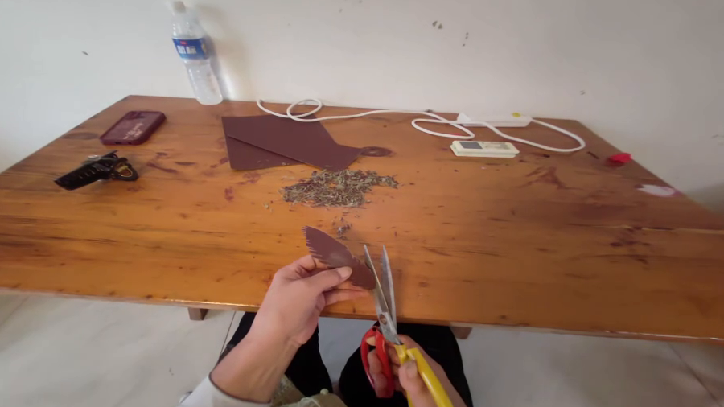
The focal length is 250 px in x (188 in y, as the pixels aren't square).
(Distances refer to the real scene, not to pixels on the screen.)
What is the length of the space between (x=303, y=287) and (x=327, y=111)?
2.019 ft

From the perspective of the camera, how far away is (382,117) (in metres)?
0.682

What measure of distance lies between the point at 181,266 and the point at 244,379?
18.9cm

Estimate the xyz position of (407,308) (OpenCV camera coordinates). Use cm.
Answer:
(5.0, 15.5, 27.3)

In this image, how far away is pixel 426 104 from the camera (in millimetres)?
732

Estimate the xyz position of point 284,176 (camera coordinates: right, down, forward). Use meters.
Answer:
(-0.138, -0.063, 0.441)

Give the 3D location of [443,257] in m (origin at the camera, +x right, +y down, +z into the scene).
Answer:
(0.104, 0.096, 0.342)

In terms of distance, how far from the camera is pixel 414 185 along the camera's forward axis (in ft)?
1.533

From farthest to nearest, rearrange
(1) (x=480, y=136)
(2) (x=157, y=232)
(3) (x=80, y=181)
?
(1) (x=480, y=136), (3) (x=80, y=181), (2) (x=157, y=232)

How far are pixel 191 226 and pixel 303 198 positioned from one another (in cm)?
17.3

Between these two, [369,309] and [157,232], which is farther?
[157,232]

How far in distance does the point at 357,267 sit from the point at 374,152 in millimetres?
358

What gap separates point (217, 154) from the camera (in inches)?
18.34

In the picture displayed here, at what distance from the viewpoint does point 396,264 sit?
322mm

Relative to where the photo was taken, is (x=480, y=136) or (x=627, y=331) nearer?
(x=627, y=331)

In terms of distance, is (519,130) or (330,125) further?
(519,130)

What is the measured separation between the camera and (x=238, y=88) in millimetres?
655

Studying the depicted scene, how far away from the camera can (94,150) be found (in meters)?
0.430

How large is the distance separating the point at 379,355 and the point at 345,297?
9.2 cm

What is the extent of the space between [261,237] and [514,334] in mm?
1021

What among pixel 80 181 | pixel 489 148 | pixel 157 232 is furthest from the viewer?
pixel 489 148

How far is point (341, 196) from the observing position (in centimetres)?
41.2

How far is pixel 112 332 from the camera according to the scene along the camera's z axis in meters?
0.639
